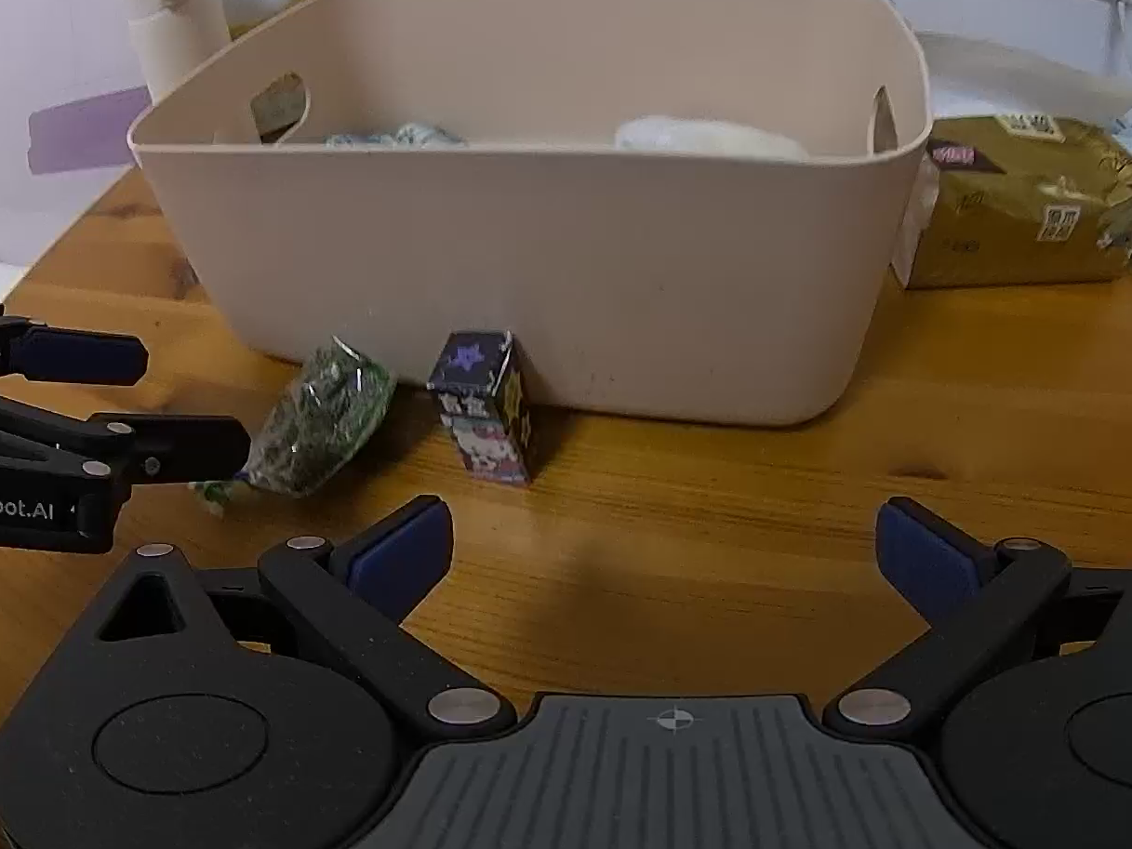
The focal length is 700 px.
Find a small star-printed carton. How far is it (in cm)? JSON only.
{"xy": [475, 384], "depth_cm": 20.2}
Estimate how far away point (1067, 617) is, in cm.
7.8
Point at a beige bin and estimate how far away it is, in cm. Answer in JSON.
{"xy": [687, 287], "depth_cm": 19.4}
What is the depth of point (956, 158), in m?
0.270
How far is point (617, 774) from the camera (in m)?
0.049
